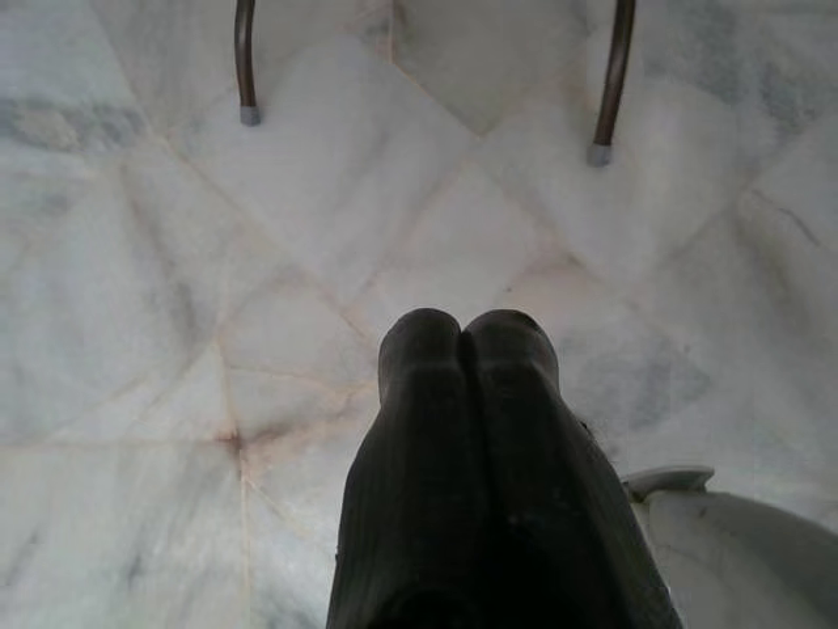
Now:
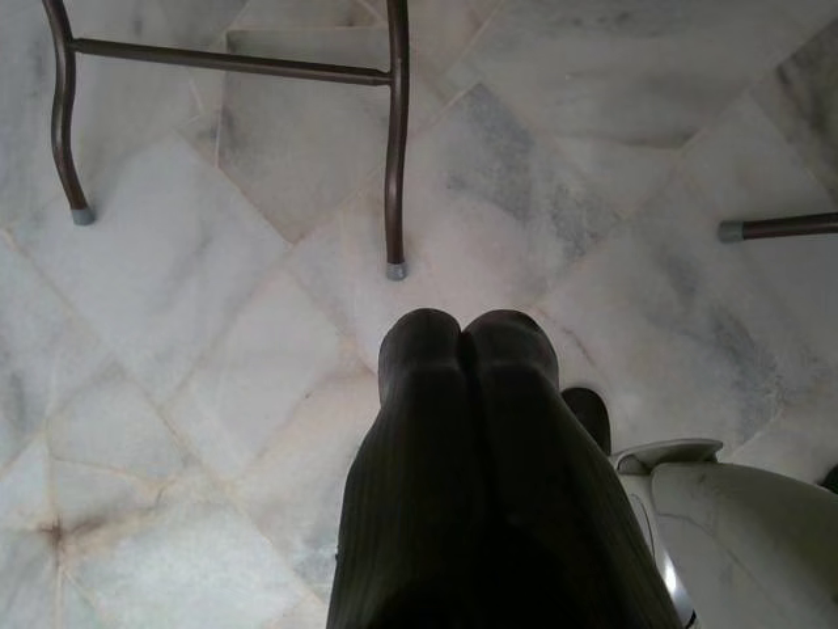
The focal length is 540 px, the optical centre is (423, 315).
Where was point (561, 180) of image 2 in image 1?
[769, 58]
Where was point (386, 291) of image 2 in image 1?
[588, 179]
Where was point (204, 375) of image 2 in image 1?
[391, 274]
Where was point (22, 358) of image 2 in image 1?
[189, 266]
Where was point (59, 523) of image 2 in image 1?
[238, 432]
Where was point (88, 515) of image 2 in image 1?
[270, 424]
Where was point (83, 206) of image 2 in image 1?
[253, 105]
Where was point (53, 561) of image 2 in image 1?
[234, 471]
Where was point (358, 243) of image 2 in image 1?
[552, 131]
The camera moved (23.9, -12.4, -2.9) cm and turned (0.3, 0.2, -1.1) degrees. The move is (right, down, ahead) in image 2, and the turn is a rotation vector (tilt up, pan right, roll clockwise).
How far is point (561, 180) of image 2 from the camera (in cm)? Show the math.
Same point in image 1: (769, 58)
Lens distortion: small
With the camera's turn undone = (769, 58) rotated by (-0.3, -0.2, 1.1) degrees = (770, 69)
Parallax in x = 770 - 561 = 209 px
Pixels from centre = 770 - 423 = 347 px
Depth = (focal length × move right - pixels from centre × move ahead) / parallax = (540 × 23.9 - 347 × (-2.9)) / 209 = (12906 - (-1006.3)) / 209 = 13912.3 / 209 = 66.6 cm
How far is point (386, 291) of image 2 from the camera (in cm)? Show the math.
Same point in image 1: (588, 179)
Lens distortion: small
With the camera's turn undone = (588, 179) rotated by (-0.3, -0.2, 1.1) degrees = (588, 185)
Parallax in x = 588 - 386 = 202 px
Pixels from centre = 588 - 423 = 165 px
Depth = (focal length × move right - pixels from centre × move ahead) / parallax = (540 × 23.9 - 165 × (-2.9)) / 202 = (12906 - (-478.5)) / 202 = 13384.5 / 202 = 66.3 cm
